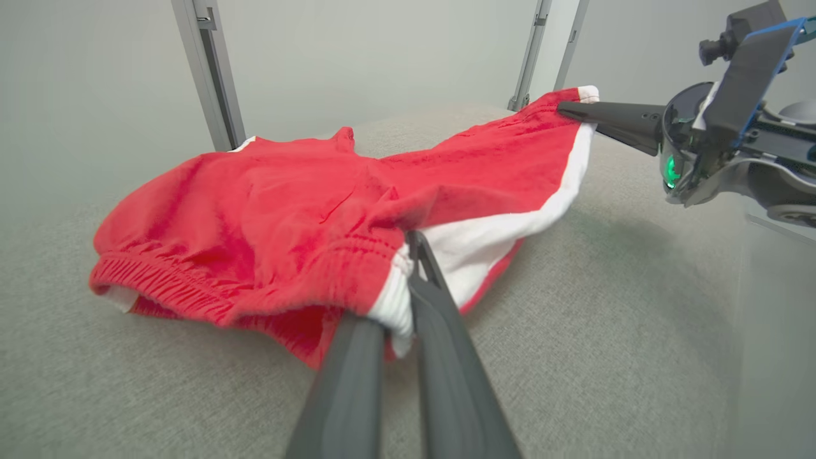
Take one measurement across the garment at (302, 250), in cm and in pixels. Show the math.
Real span ≈ 25.3 cm
Endpoints: (90, 283), (566, 210)
Span in pixels = √((566 − 90)² + (283 − 210)²) = 482 px
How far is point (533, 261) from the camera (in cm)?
23.8
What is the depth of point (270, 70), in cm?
60.3
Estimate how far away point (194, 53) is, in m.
0.513
